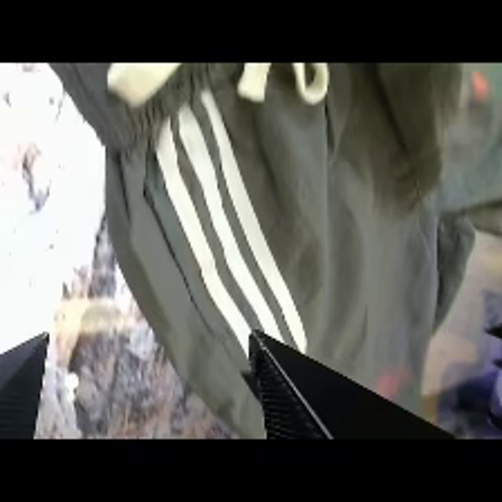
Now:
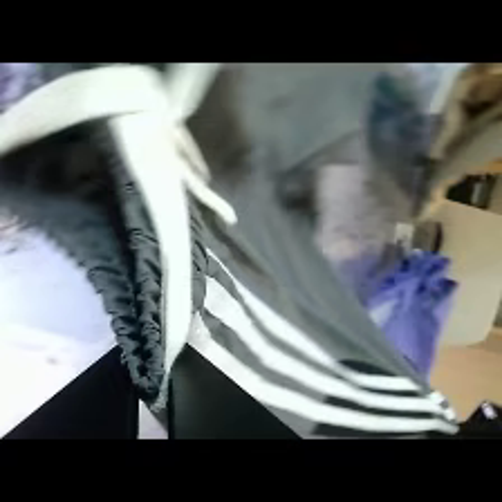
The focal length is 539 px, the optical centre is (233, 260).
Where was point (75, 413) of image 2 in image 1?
on the gripper
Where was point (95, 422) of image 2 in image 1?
on the gripper
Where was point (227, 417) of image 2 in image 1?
on the gripper
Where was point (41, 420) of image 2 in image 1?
on the gripper
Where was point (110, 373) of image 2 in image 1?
on the gripper
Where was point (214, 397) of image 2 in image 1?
on the gripper
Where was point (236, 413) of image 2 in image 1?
on the gripper
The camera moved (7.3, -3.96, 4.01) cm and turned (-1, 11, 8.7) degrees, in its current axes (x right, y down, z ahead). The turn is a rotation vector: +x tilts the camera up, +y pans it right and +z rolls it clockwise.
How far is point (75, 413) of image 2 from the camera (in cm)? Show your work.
Match in image 1: it moves with the camera, so can't triangulate
Estimated depth ≈ 10.7 cm
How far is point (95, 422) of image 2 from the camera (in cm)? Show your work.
Match in image 1: it moves with the camera, so can't triangulate
Estimated depth ≈ 10.4 cm
